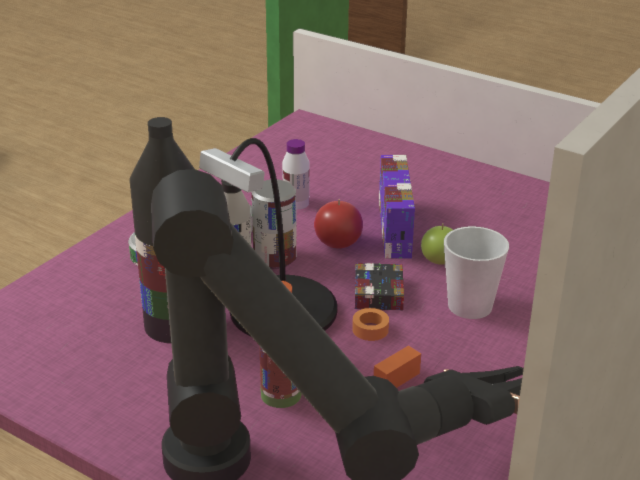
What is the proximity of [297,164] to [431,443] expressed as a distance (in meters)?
0.59

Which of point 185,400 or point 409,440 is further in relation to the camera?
point 185,400

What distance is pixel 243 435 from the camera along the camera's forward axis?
122.2 cm

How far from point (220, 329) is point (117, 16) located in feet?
12.62

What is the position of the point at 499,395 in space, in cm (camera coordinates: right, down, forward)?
(19.6, 17.0, 114.4)

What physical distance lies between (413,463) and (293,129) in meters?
1.04

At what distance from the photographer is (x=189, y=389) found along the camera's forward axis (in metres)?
1.14

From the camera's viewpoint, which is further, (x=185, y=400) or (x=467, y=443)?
(x=467, y=443)

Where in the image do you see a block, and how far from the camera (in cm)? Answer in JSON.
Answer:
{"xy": [399, 366], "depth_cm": 133.7}

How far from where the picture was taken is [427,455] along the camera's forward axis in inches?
49.07

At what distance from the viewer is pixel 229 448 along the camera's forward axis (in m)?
1.20

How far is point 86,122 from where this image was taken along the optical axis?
377.6 cm

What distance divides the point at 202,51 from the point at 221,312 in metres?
3.39

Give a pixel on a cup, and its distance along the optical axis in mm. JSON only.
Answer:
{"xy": [473, 275], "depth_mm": 1431}

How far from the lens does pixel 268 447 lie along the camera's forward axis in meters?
1.26

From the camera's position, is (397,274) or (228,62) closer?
(397,274)

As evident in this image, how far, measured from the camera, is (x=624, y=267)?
0.88 metres

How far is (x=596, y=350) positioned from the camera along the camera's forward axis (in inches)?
34.72

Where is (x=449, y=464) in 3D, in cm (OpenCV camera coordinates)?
(15.2, 26.4, 123.4)
